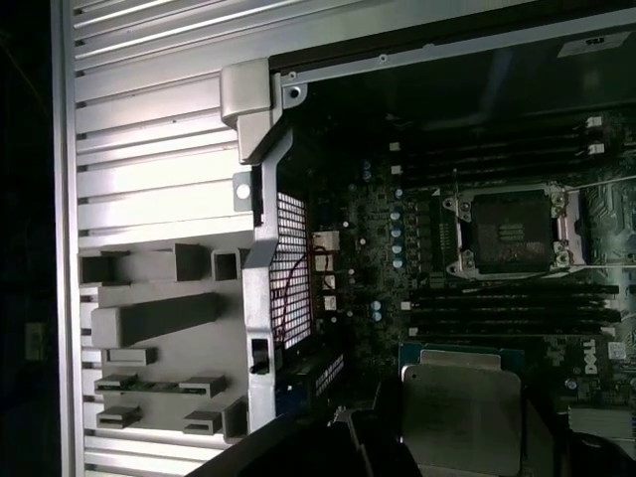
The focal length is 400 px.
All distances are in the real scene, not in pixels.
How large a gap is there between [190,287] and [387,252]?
186mm

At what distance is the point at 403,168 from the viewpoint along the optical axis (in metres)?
0.30

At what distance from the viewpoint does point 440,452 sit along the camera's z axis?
14.7 centimetres

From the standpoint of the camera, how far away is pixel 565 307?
0.27 m

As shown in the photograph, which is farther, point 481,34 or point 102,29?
point 102,29

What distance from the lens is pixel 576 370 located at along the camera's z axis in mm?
269

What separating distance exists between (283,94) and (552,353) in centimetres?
24.8

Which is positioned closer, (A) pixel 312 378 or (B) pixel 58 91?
(A) pixel 312 378

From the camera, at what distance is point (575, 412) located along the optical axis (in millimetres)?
264

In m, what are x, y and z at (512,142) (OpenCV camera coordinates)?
(0.143, -0.075, 0.284)

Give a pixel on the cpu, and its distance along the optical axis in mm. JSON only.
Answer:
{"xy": [463, 417], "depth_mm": 149}

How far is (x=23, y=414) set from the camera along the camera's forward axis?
5.081 ft

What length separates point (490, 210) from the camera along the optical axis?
0.29 meters

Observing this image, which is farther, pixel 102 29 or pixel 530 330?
pixel 102 29

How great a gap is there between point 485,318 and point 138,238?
0.33 meters

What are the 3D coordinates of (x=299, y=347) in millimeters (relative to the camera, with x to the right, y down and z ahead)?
(-11, 66, 256)

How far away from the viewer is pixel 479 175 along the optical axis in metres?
0.29

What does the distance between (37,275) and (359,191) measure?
167.3cm
